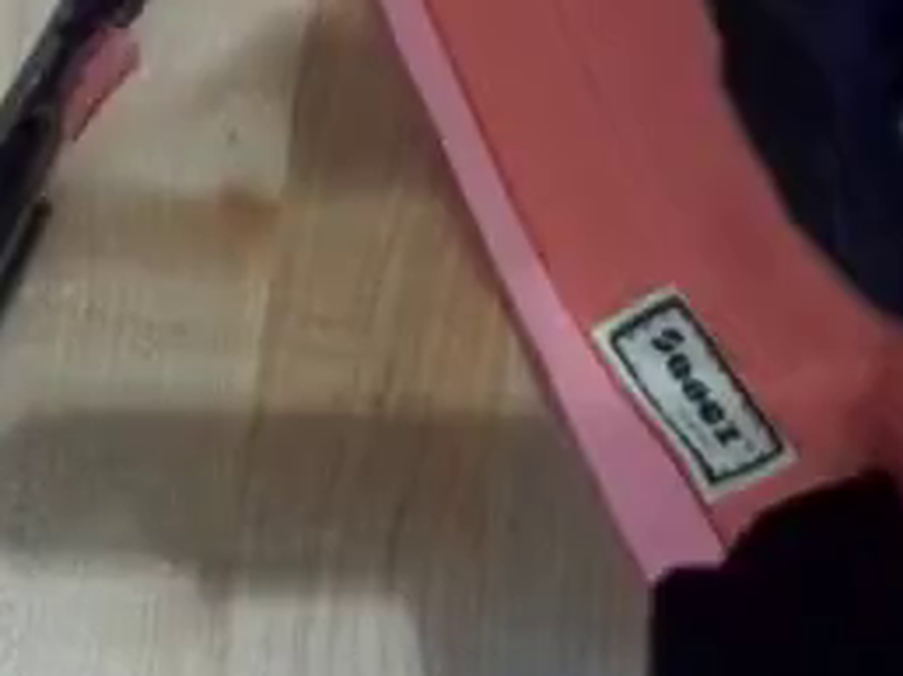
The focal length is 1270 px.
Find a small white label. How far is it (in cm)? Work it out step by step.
Position in the image: (659, 352)
Edges: (630, 308), (754, 483)
Size in the image = sqrt((754 - 630)**2 + (483 - 308)**2) = 214 px
Actual size ~ 3.3 cm
Distance from the camera = focal length * actual size / size in the image = 1270 * 3.3 / 214 = 19.6 cm
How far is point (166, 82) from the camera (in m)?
0.243
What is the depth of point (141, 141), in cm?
24.0
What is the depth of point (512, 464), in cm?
24.7
